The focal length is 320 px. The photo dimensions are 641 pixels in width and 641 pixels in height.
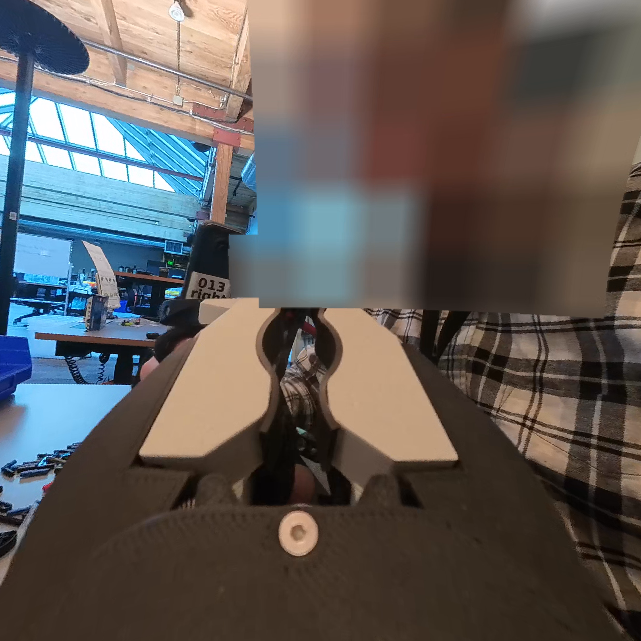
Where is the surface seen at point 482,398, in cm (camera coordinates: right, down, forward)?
(12.7, 6.1, 26.3)

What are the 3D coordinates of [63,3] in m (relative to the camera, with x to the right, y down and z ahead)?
(-2.374, -2.922, 2.715)

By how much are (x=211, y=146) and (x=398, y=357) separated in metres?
5.146

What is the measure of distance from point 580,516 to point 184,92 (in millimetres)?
4913

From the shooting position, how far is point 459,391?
8.1 cm

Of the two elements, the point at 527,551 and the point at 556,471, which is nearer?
the point at 527,551

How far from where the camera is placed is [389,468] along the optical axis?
0.065m

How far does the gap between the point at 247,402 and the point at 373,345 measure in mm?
40

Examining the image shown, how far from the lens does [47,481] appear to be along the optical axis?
33.7 cm

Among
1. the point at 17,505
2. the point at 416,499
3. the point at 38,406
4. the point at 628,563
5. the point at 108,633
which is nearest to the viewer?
the point at 108,633

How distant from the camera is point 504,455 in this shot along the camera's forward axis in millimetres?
67

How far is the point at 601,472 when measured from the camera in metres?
0.193

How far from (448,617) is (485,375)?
0.251m

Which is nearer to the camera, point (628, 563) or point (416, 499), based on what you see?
point (416, 499)

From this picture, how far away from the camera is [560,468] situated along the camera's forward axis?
20.8cm

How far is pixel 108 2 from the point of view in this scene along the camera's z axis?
102.73 inches

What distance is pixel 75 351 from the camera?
5.087ft

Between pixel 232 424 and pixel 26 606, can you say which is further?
pixel 232 424

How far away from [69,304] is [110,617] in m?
6.000

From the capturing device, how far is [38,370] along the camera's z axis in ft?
9.494

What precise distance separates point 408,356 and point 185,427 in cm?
5.9

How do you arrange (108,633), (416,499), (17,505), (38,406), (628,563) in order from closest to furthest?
1. (108,633)
2. (416,499)
3. (628,563)
4. (17,505)
5. (38,406)

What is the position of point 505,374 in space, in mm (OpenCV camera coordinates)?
(140, 41, 255)
